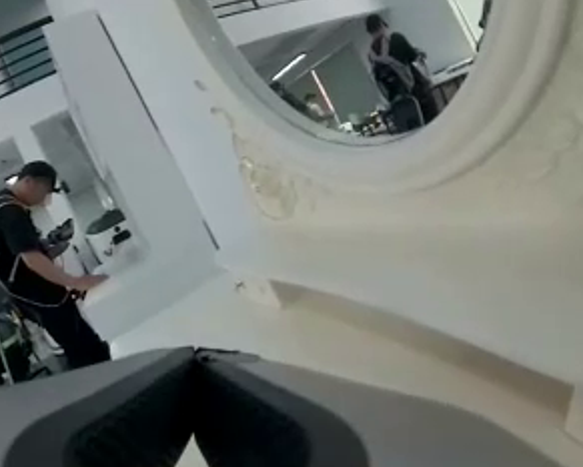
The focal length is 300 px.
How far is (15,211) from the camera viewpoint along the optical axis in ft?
3.245

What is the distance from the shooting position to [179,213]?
1.169 metres

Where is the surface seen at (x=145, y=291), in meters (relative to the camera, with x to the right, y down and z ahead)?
(-0.578, 0.251, 1.124)

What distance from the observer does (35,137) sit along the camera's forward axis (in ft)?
7.515

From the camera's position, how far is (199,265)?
4.039ft

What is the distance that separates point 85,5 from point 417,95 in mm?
1659

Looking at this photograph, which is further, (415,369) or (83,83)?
(83,83)

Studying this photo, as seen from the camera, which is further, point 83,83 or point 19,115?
point 19,115

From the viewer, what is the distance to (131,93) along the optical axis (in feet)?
3.352

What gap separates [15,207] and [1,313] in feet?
1.820

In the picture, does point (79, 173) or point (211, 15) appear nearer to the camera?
point (211, 15)

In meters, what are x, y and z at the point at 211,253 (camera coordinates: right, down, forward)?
(-0.333, 0.089, 1.254)

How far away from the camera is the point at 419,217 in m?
0.342

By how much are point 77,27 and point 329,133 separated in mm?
1265

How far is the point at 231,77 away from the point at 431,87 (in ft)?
1.048

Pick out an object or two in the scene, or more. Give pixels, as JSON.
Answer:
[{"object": "tabletop", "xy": [489, 333]}]

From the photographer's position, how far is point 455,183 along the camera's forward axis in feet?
0.936

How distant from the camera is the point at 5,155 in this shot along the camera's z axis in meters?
2.294
